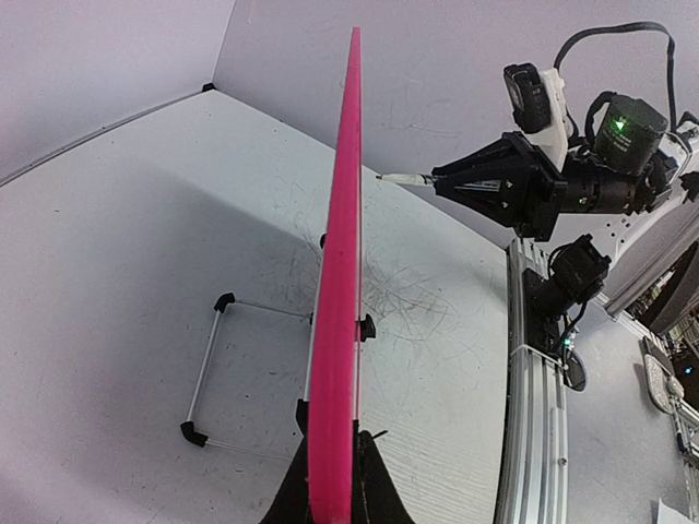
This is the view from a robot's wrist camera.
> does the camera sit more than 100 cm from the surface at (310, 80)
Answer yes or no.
no
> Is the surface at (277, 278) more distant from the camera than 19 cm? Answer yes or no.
yes
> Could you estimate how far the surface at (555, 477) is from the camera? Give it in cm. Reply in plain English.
The estimated depth of the surface at (555, 477) from the camera is 34.9 cm.
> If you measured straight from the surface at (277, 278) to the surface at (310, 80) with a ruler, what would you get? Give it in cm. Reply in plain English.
The vector from the surface at (277, 278) to the surface at (310, 80) has a length of 44.9 cm.
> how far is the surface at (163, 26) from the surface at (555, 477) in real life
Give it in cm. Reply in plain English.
The surface at (555, 477) and the surface at (163, 26) sit about 88.4 cm from each other.
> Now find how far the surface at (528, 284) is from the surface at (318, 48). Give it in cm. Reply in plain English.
Straight-line distance, the surface at (318, 48) to the surface at (528, 284): 58.4 cm.
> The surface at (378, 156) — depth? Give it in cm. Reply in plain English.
The surface at (378, 156) has a depth from the camera of 72.3 cm.
